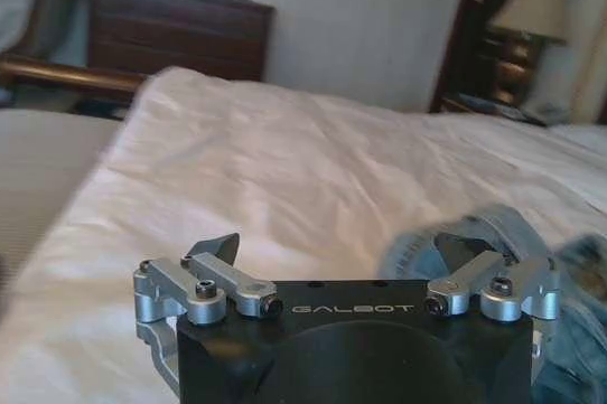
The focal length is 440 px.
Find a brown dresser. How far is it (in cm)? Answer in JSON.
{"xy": [150, 24], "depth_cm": 284.4}
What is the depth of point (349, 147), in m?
1.10
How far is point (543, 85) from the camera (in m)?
2.71
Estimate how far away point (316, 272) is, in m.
0.55
